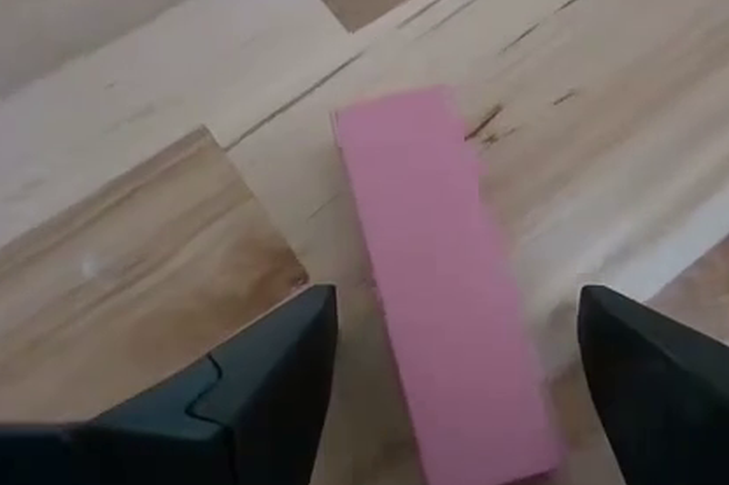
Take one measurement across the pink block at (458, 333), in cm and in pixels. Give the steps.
Real span ≈ 7.7 cm
Edge pixels: (394, 95), (499, 484)
Apparent span = √((499 − 394)² + (484 − 95)²) = 403 px
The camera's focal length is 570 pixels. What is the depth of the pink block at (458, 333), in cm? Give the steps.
Distance from the camera = focal length × real span ÷ apparent span = 570 × 7.7 ÷ 403 = 10.9 cm
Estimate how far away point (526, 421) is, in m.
0.101
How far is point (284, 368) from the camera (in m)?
0.074
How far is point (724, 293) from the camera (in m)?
0.120
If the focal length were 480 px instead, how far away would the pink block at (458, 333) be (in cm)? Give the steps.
Distance from the camera = focal length × real span ÷ apparent span = 480 × 7.7 ÷ 403 = 9.2 cm
